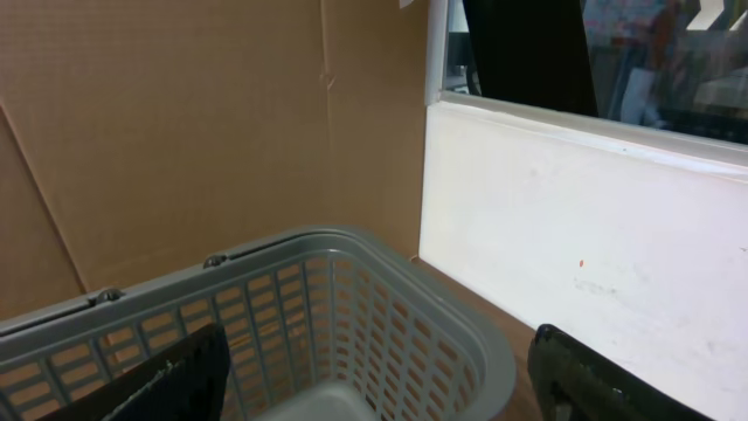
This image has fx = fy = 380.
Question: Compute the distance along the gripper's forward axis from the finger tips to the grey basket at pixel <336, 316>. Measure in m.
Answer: 0.314 meters

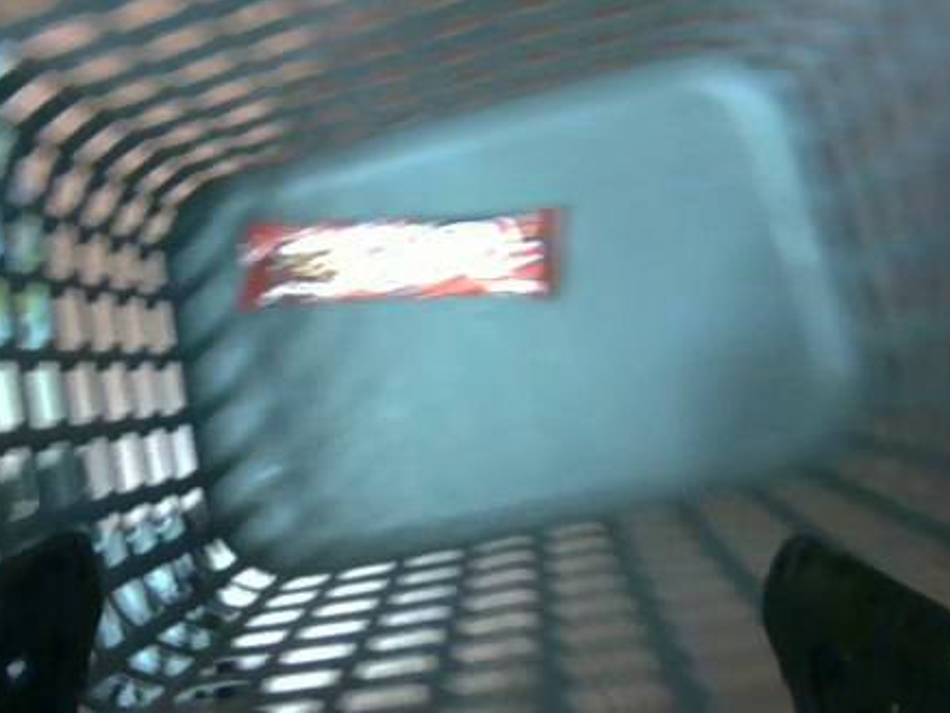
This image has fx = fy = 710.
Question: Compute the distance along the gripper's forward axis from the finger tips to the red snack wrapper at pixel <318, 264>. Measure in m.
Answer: 0.317 meters

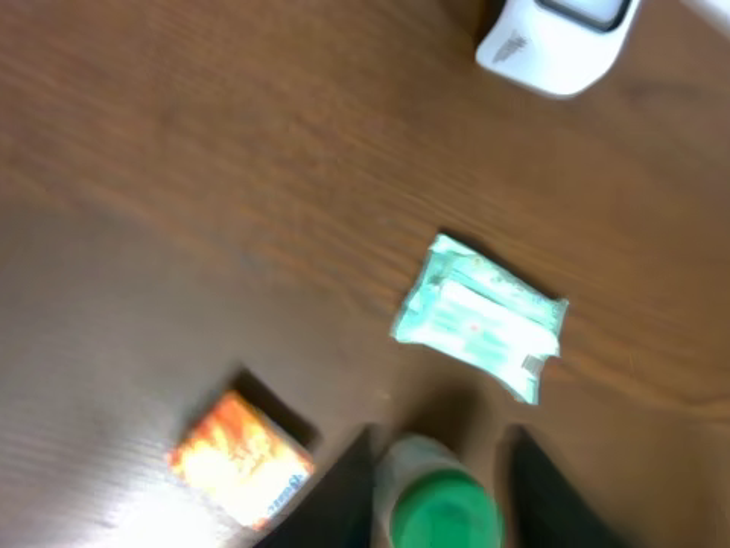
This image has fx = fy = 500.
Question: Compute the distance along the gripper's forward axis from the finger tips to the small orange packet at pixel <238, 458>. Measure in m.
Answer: 0.151 meters

